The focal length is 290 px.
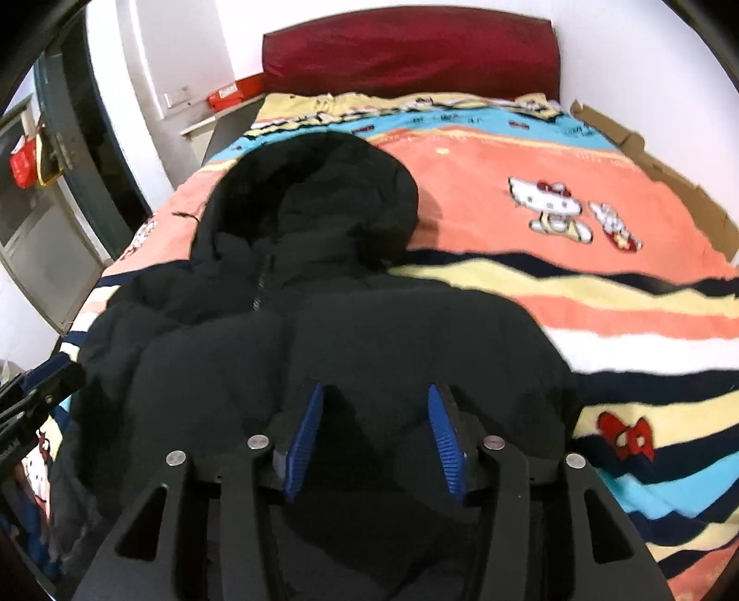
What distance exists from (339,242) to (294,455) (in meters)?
0.235

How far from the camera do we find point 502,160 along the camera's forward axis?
52.9 cm

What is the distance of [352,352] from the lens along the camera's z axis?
144 millimetres

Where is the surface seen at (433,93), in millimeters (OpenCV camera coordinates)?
(261, -1006, 987)

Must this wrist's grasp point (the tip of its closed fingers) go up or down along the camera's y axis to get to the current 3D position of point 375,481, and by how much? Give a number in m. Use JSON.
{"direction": "down", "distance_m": 0.036}

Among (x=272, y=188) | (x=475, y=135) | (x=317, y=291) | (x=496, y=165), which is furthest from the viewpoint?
(x=475, y=135)

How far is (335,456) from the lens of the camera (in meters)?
0.114

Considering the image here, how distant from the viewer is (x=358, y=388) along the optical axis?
5.23 inches

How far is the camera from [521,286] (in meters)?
0.276

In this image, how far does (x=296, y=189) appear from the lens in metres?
0.371

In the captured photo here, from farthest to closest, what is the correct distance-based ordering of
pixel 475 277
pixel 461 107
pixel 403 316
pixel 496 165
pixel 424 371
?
pixel 461 107, pixel 496 165, pixel 475 277, pixel 403 316, pixel 424 371

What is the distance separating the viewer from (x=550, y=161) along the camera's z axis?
1.711 feet

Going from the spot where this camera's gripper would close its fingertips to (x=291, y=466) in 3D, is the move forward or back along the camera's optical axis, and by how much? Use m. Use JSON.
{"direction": "back", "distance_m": 0.063}

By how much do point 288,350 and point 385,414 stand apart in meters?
0.064

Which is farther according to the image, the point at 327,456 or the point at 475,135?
the point at 475,135

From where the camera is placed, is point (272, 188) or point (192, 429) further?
point (272, 188)

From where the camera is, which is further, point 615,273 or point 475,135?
point 475,135

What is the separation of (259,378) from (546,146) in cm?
85.8

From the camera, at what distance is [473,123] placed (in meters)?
0.709

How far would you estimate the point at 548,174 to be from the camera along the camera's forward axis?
47.6 centimetres

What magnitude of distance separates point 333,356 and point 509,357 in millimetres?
95

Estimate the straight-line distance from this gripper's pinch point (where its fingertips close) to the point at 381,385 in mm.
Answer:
5

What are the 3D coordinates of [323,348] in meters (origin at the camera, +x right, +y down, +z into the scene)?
(-0.028, 0.018, 0.148)

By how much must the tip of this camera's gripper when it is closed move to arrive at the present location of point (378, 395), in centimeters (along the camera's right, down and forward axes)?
(0.0, 0.2, 0.1)

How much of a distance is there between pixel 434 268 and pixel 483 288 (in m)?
0.064

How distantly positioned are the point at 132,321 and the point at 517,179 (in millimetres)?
644

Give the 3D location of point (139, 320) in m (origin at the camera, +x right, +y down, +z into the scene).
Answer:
(-0.230, 0.006, 0.205)
